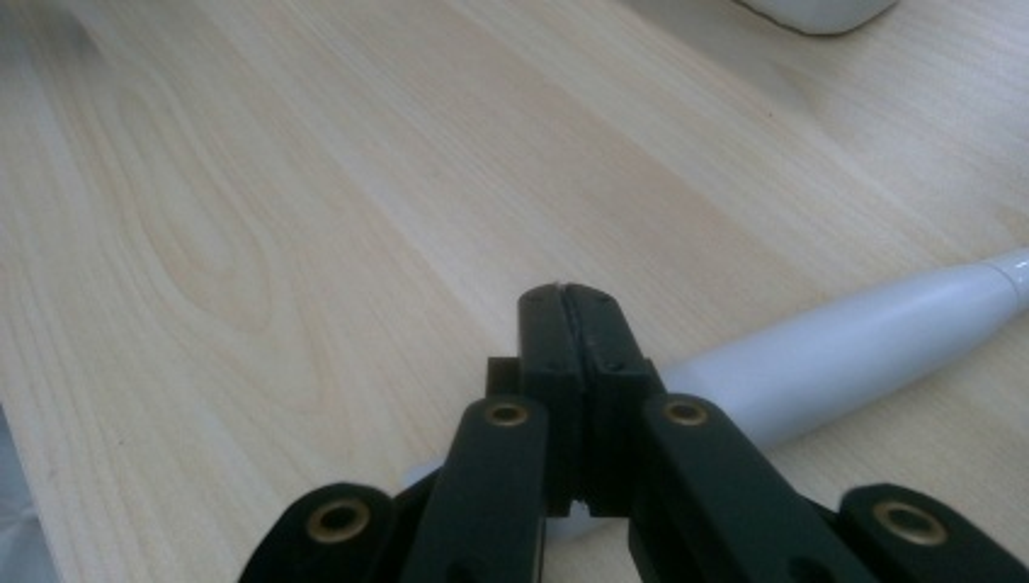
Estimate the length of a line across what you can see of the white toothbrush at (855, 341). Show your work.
Physical size: about 2.5 cm
Opposite edges: (839, 300), (878, 397)
Size in pixels = sqrt((878 - 839)^2 + (397 - 300)^2) = 105 px
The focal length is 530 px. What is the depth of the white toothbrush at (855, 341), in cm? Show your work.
Distance = focal length * physical size / size in pixels = 530 * 2.5 / 105 = 12.6 cm
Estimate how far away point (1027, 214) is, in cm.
16.2
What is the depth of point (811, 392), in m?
0.118
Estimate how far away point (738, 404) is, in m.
0.097
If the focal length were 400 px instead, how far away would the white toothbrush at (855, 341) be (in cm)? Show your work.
Distance = focal length * physical size / size in pixels = 400 * 2.5 / 105 = 9.5 cm
